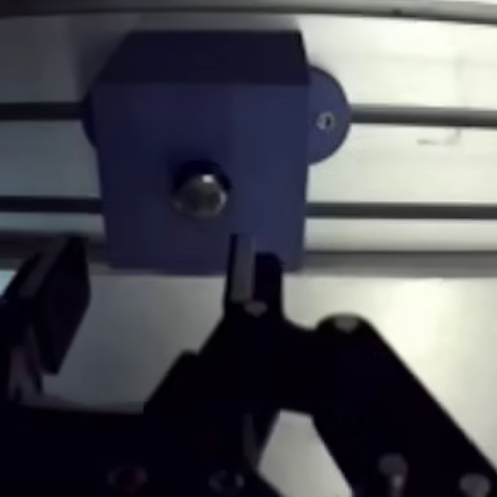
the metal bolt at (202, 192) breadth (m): 0.019
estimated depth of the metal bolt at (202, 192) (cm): 22.4
